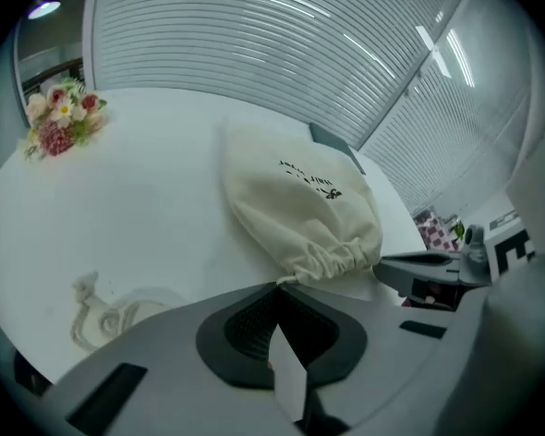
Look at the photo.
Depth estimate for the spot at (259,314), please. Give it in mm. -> 78 mm
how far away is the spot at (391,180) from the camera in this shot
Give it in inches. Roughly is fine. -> 25 in
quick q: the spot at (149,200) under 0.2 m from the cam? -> yes
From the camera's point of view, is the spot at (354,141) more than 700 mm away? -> no
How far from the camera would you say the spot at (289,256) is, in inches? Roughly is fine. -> 5 in
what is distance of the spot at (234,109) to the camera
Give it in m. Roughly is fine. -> 0.34 m
